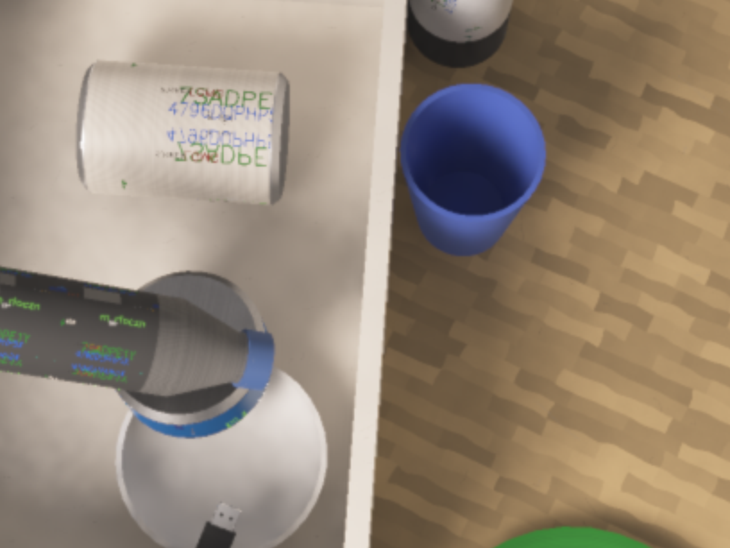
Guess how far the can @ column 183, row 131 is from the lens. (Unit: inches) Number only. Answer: 37.1
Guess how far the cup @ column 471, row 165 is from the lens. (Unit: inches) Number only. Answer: 39.4
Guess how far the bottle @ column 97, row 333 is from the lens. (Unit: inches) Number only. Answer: 33.1
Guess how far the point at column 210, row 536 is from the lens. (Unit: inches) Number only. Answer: 36.1
